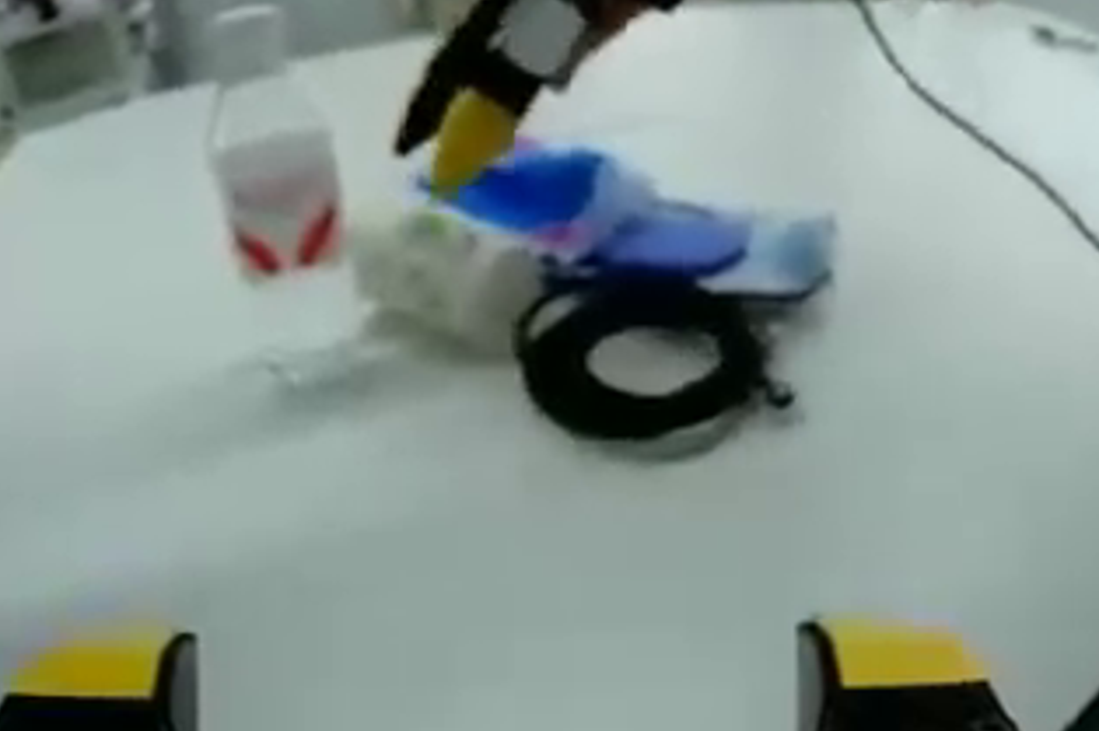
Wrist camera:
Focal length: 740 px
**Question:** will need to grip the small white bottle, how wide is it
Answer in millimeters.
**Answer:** about 53 millimetres

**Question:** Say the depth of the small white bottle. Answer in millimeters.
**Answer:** about 296 millimetres

